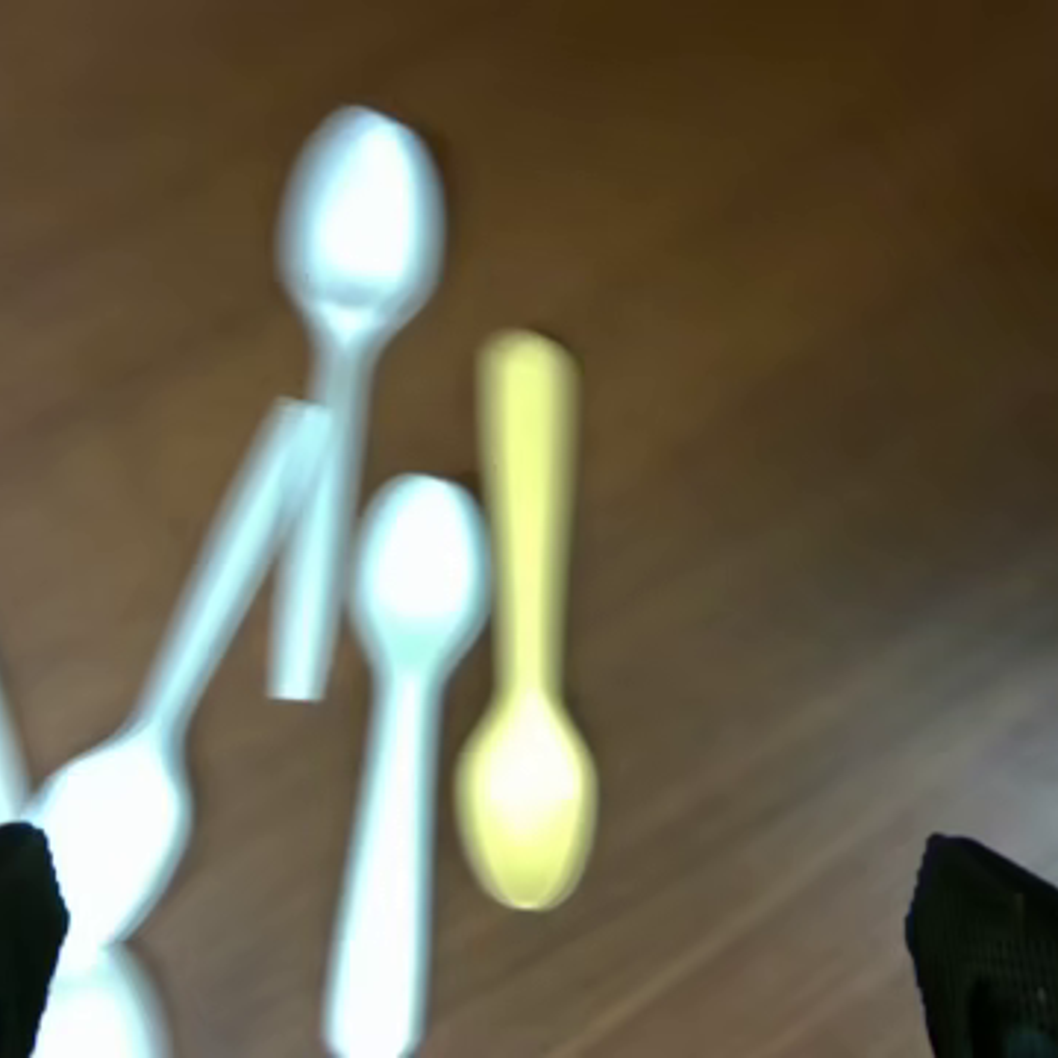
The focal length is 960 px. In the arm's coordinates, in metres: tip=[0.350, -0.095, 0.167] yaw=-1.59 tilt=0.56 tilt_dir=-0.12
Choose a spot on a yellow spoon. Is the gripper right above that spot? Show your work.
Yellow spoon: pixel (527, 768)
Spot straight below the gripper: (444, 730)
Gap right in the image ~ 0.023 m
Gap up in the image ~ -0.011 m
Image right, in the arm's axes = (cos(yaw), sin(yaw)) = (cos(-1.59), sin(-1.59)) = (-0.019, -1.000)
Image up, in the arm's axes = (-sin(yaw), cos(yaw)) = (1.000, -0.019)
Move = gap right * image right + gap up * image up = 0.023 * (-0.019, -1.000) + (-0.011) * (1.000, -0.019) = (-0.011, -0.023) m
New position = tip + move = (0.350, -0.095) + (-0.011, -0.023) = (0.339, -0.118) m
Length of the move = sqrt((-0.011)**2 + (-0.023)**2) = 0.025 m
Lined up (within 0.02 m)? 0.025 >= 0.02, so no
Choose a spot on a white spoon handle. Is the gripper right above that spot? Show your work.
White spoon handle: pixel (368, 1018)
Spot straight below the gripper: (444, 730)
Gap right in the image ~ -0.020 m
Gap up in the image ~ -0.078 m
Image right, in the arm's axes = (cos(yaw), sin(yaw)) = (cos(-1.59), sin(-1.59)) = (-0.019, -1.000)
Image up, in the arm's axes = (-sin(yaw), cos(yaw)) = (1.000, -0.019)
Move = gap right * image right + gap up * image up = -0.020 * (-0.019, -1.000) + (-0.078) * (1.000, -0.019) = (-0.078, 0.021) m
New position = tip + move = (0.350, -0.095) + (-0.078, 0.021) = (0.272, -0.074) m
Length of the move = sqrt((-0.078)**2 + 0.021**2) = 0.081 m
Lined up (within 0.02 m)? 0.081 >= 0.02, so no
